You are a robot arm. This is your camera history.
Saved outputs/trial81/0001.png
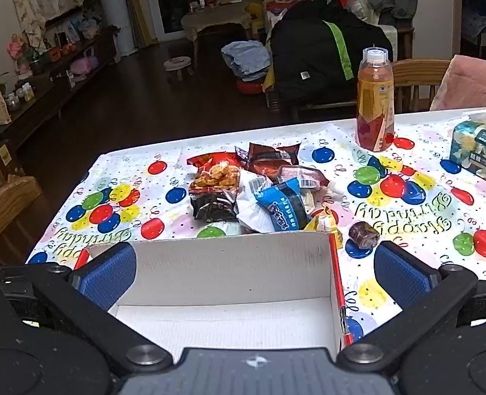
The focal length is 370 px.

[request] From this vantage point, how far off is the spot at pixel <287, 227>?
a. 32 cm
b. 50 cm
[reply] b
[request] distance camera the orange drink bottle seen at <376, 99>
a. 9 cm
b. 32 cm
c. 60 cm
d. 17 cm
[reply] c
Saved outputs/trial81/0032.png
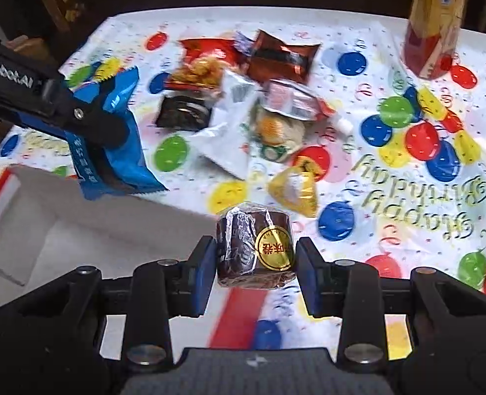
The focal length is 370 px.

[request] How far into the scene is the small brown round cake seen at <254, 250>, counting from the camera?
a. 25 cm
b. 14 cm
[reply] b
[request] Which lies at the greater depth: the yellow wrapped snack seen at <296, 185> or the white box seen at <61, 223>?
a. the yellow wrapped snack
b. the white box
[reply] b
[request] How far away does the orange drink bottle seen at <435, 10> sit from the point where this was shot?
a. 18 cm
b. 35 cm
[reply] b
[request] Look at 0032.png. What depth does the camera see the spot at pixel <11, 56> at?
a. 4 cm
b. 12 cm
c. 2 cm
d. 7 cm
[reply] b
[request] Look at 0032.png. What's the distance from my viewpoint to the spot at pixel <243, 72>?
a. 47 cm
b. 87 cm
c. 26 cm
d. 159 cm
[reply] a
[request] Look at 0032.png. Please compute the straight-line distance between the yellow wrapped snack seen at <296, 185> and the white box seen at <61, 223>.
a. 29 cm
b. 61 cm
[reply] a
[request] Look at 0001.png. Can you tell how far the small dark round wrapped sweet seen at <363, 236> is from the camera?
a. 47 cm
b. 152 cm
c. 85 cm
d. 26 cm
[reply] a
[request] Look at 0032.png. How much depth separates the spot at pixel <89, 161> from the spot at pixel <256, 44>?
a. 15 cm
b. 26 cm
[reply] b
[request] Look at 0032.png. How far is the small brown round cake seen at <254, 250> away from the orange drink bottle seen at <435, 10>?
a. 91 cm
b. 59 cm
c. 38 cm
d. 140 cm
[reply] c
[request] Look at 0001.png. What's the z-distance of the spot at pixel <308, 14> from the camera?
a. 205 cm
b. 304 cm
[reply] a
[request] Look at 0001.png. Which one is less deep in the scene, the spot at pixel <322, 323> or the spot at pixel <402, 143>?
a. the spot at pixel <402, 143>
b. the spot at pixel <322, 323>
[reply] b
